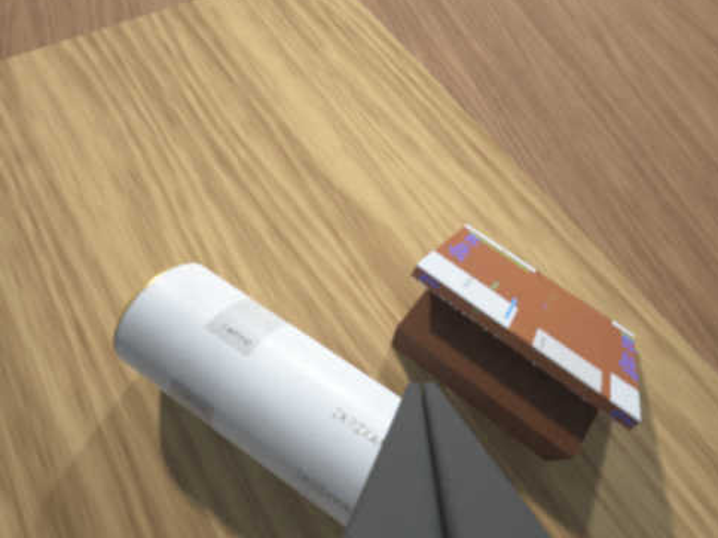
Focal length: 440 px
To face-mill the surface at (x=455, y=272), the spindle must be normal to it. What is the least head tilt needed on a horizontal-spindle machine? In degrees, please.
about 55°

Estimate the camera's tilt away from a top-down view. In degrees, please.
about 26°

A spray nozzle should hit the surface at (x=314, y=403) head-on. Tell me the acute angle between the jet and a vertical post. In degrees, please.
about 4°

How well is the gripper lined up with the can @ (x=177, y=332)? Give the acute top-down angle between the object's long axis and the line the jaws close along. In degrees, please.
about 32°

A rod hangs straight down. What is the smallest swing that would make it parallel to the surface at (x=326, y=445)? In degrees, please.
about 74°

